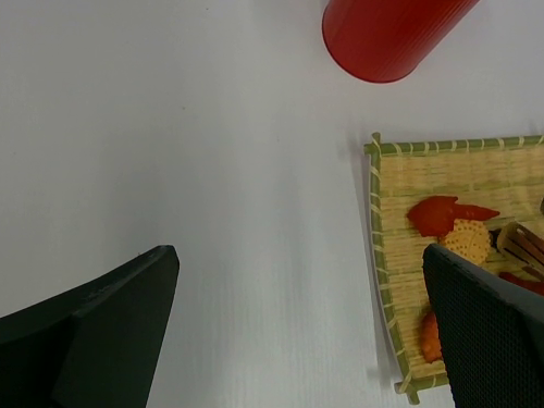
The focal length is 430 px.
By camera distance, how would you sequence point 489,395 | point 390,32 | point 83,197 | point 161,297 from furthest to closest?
point 83,197, point 390,32, point 161,297, point 489,395

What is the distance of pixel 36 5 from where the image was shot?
1.211 feet

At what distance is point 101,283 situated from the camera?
11.0 centimetres

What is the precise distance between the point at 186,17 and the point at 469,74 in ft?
0.92

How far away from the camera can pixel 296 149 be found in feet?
1.23

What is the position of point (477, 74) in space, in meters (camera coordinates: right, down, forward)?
(0.207, -0.131, 0.415)

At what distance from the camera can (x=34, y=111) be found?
35.3cm

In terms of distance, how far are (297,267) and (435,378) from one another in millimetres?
144

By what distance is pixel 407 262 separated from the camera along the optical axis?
365 millimetres

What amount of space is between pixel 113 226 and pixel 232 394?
0.532ft

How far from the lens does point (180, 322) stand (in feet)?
1.11

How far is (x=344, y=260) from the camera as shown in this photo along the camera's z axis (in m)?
0.36

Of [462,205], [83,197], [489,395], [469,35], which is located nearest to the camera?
[489,395]

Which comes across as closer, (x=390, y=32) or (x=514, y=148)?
(x=390, y=32)

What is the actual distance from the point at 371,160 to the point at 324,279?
0.358 feet

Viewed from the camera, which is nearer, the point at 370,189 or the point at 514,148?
the point at 370,189

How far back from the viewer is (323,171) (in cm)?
37.6

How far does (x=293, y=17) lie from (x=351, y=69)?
0.246ft

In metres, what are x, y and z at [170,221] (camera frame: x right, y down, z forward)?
(-0.083, 0.014, 0.352)

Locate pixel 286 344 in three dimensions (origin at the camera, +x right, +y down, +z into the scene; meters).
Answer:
(0.012, 0.114, 0.346)

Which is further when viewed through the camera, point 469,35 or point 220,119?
point 469,35

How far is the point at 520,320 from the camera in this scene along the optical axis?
0.267ft

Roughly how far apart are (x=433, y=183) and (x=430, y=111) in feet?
0.24
